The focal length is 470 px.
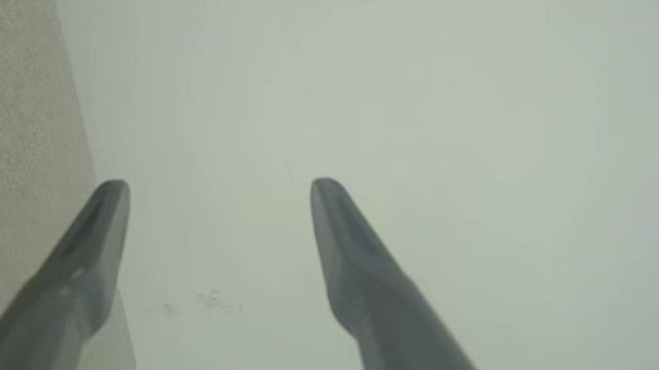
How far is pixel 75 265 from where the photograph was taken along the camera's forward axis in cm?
7.3

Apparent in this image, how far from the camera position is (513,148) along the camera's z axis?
2.573ft

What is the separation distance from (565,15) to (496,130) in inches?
7.12

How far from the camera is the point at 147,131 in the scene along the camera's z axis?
2.106ft

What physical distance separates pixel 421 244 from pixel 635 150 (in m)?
0.368

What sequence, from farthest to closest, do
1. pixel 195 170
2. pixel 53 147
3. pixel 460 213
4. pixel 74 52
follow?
pixel 460 213
pixel 195 170
pixel 74 52
pixel 53 147

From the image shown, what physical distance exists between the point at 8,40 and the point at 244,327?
82.7 centimetres

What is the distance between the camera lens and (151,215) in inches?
29.17

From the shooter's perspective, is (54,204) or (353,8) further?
(353,8)

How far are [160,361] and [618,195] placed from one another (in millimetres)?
953

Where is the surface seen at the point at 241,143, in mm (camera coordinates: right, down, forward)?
(-133, -63, 687)

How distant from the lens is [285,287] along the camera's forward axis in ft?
2.979

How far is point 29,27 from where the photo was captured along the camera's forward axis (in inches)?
10.55

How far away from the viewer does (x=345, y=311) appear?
87 millimetres

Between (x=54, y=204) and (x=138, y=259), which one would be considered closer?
(x=54, y=204)

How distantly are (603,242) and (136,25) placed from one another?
0.909 m

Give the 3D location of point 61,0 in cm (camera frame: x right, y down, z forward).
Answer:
(-32.8, -22.9, 50.5)

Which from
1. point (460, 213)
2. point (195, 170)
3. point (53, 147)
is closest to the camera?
point (53, 147)

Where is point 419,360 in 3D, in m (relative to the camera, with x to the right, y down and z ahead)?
(0.012, 0.024, 0.069)

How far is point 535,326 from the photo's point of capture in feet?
3.580

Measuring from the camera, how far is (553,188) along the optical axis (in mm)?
856

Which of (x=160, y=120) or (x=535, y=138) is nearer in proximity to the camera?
(x=160, y=120)

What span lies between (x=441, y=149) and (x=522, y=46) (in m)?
0.182
